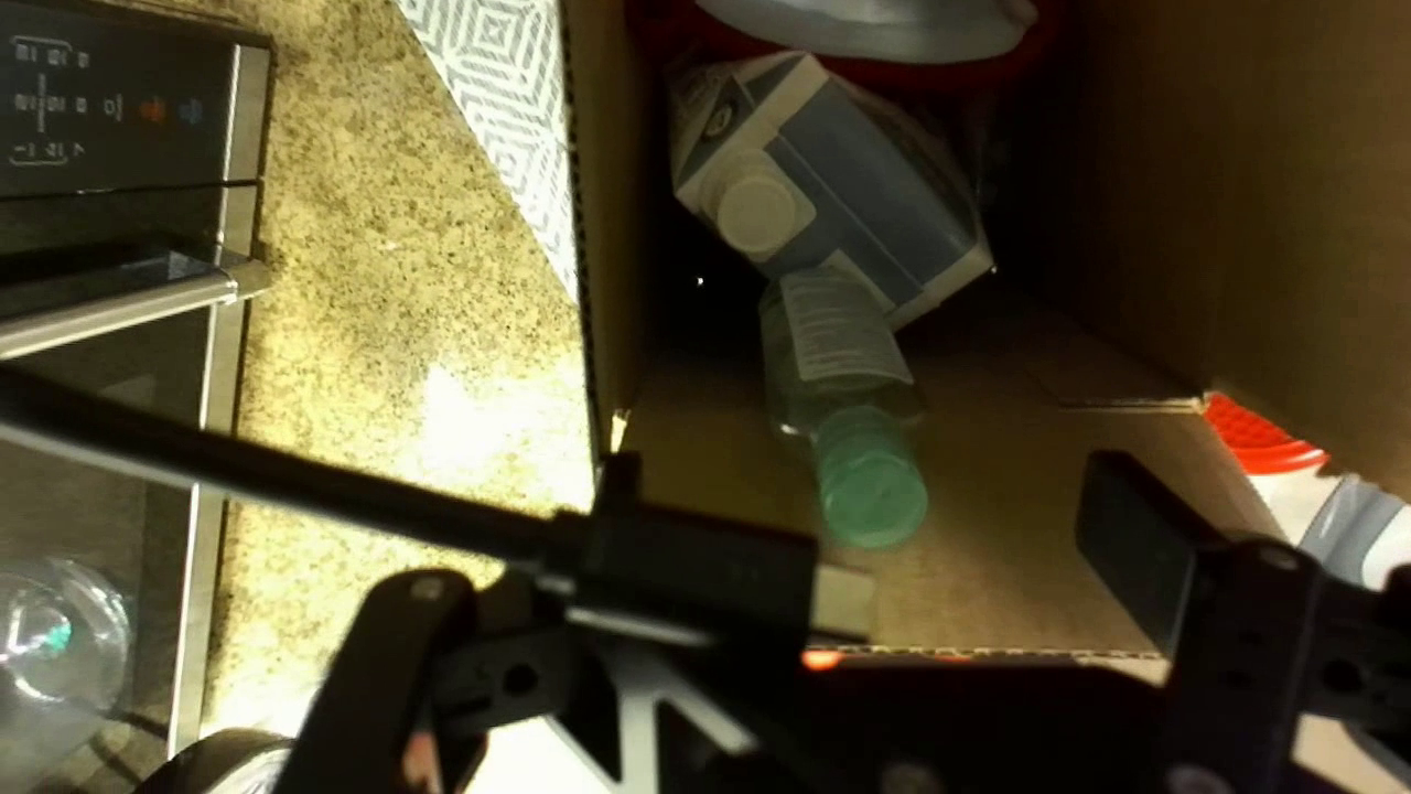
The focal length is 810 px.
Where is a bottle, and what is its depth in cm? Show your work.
Location: (840, 387)
Edge pixels: (781, 437), (912, 377)
Size in the image = √((912 − 781)² + (437 − 377)²) = 144 px
True size ≈ 3.6 cm
Distance = focal length × true size ÷ size in the image = 810 × 3.6 ÷ 144 = 20.2 cm
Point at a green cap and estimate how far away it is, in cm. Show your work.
Location: (869, 478)
Edge pixels: (855, 407), (883, 546)
Size in the image = √((883 − 855)² + (546 − 407)²) = 142 px
True size ≈ 3.3 cm
Distance = focal length × true size ÷ size in the image = 810 × 3.3 ÷ 142 = 18.8 cm
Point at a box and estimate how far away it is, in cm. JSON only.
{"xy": [1203, 257], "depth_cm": 22.5}
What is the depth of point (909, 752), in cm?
7.4
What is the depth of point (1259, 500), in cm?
19.3
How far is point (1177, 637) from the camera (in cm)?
12.9
